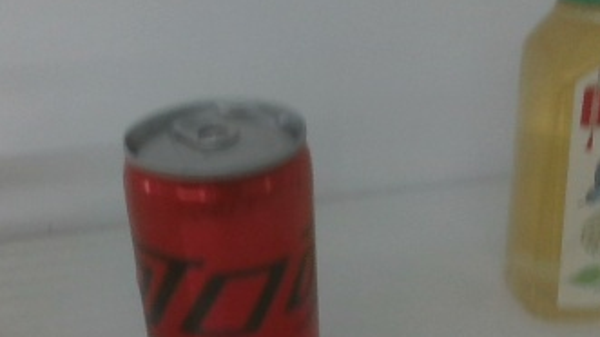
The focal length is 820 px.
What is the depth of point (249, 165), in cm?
21.5
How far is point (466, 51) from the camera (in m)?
0.509
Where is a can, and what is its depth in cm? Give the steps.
Position in the image: (223, 323)
Opposite edges: (147, 330), (318, 323)
Apparent size = √((318 - 147)² + (330 - 323)²) = 171 px
Physical size ≈ 5.2 cm
Distance from the camera = focal length × physical size / apparent size = 820 × 5.2 / 171 = 24.9 cm
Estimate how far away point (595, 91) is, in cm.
34.1
